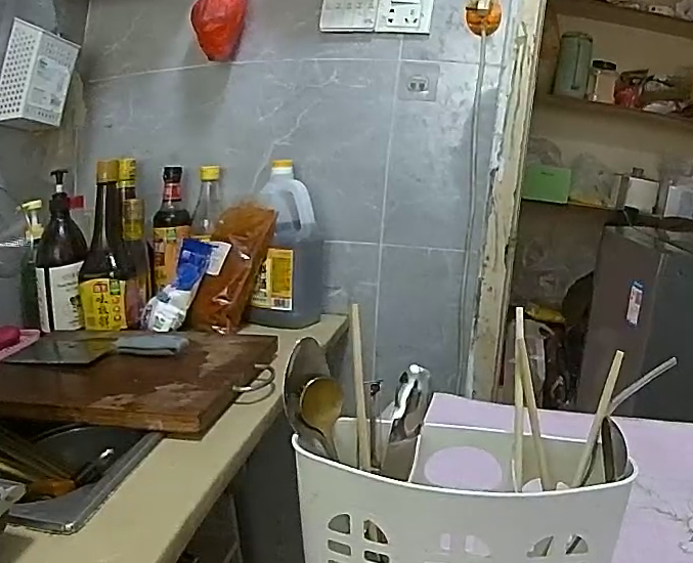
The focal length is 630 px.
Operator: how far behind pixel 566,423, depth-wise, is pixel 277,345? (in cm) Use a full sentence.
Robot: Along the viewing axis, pixel 277,345 lies beyond pixel 566,423 by 25.5 centimeters.
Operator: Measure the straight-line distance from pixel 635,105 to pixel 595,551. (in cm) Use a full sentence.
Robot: The distance from pixel 635,105 to pixel 595,551 is 211.5 centimeters.
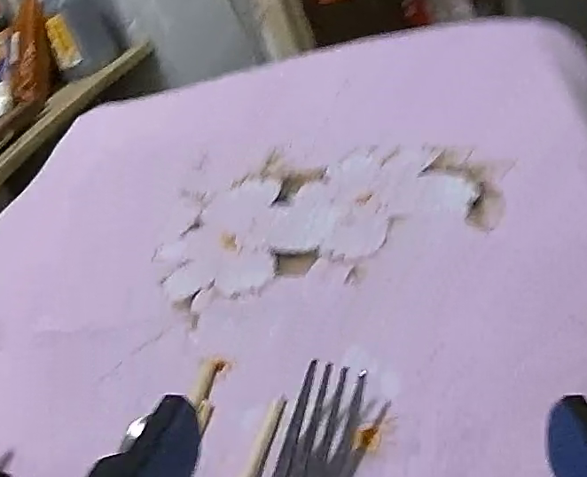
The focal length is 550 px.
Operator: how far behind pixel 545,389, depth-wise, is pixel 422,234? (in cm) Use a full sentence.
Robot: Along the viewing axis, pixel 422,234 lies beyond pixel 545,389 by 8.1 centimeters.
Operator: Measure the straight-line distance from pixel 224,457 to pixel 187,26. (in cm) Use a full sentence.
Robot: The distance from pixel 224,457 to pixel 187,26 is 80.6 centimeters.
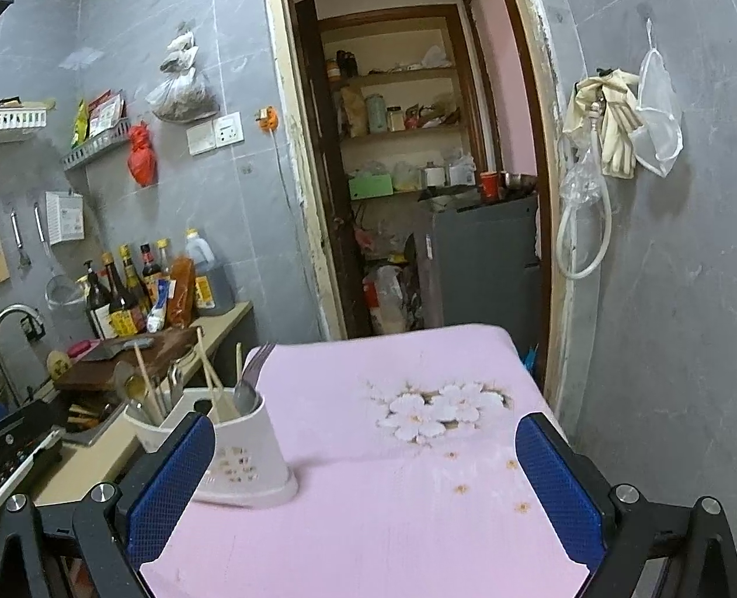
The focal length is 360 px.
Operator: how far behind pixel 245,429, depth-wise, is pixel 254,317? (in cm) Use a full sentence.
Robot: Along the viewing axis, pixel 254,317 lies beyond pixel 245,429 by 73.8 centimeters.
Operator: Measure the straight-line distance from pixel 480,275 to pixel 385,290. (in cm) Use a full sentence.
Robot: The distance from pixel 480,275 to pixel 385,290 is 68.7 centimeters.
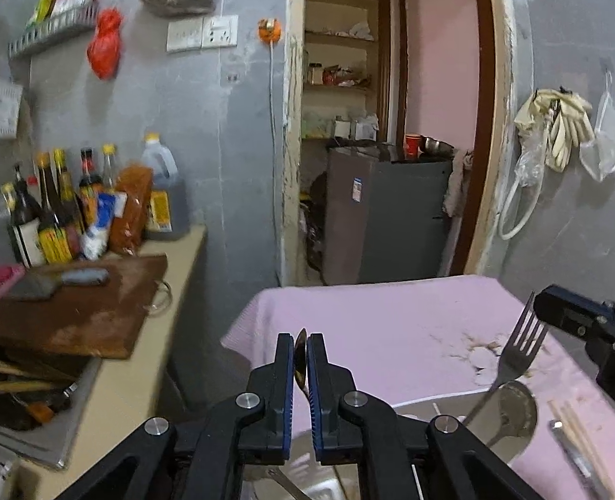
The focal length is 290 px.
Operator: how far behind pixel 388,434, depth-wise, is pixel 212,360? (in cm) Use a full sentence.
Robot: Along the viewing axis, pixel 212,360 lies beyond pixel 388,434 by 86.9 centimeters.
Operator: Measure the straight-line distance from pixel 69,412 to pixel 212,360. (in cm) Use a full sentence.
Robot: The distance from pixel 69,412 to pixel 212,360 is 74.8 centimeters.
